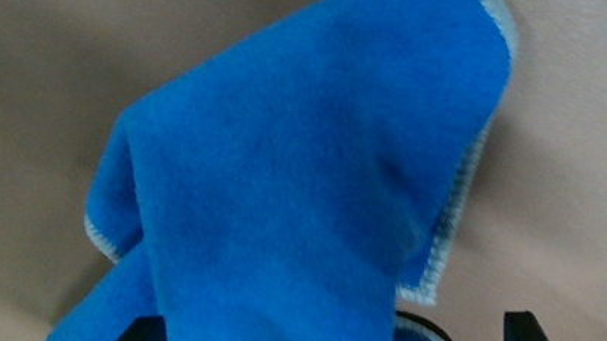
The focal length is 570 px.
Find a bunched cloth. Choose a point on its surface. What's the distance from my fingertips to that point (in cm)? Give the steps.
Where the fingertips would meet: at (338, 321), depth: about 16.4 cm
Bunched cloth: at (300, 201), depth: about 15.7 cm
Ahead = object depth - fingertip depth = 15.7 - 16.4 = -0.7 cm
Right of the fingertips: about -1.0 cm
Down from the fingertips: about -3.5 cm
Straight-line distance = sqrt(ahead^2 + right^2 + down^2) = sqrt((-0.7)^2 + (-1.0)^2 + (-3.5)^2) = 3.7 cm
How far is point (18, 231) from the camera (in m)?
0.22
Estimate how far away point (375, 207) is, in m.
0.16
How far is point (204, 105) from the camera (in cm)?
16.0
